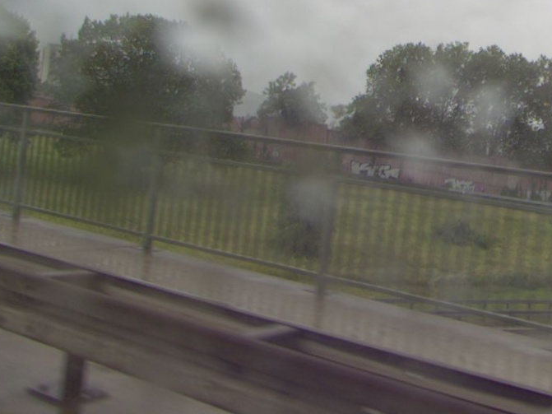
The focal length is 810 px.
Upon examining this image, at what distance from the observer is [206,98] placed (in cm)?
7170

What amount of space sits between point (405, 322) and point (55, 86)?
4466cm

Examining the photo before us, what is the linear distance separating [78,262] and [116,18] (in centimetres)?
7158

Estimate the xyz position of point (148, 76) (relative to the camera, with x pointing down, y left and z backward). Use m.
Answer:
(-10.80, 10.52, -71.11)

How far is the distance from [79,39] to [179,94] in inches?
405

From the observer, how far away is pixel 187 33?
73.1 metres

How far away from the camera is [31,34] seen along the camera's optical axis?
71.4 meters

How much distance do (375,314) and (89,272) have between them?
1120 inches

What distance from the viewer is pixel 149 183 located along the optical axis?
30.1ft

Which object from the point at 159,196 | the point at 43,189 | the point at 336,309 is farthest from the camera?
the point at 336,309

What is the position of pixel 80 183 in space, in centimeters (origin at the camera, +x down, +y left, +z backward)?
(-27, 218, -971)

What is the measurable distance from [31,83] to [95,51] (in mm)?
5872

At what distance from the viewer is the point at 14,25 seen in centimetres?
7051

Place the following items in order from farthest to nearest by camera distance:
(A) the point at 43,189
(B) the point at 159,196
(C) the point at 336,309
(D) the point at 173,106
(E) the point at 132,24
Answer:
(E) the point at 132,24 > (D) the point at 173,106 > (C) the point at 336,309 > (A) the point at 43,189 > (B) the point at 159,196

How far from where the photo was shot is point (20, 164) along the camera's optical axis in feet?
34.3

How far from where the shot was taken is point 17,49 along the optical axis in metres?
70.8

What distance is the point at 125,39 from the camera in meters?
71.9

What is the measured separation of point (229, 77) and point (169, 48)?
5680mm

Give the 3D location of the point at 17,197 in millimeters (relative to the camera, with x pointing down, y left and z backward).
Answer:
(-139, 3074, -10476)

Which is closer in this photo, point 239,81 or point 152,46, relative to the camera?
point 152,46

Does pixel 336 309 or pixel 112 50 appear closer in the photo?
pixel 336 309

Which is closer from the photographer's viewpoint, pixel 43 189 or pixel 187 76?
pixel 43 189

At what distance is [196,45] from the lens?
240 ft
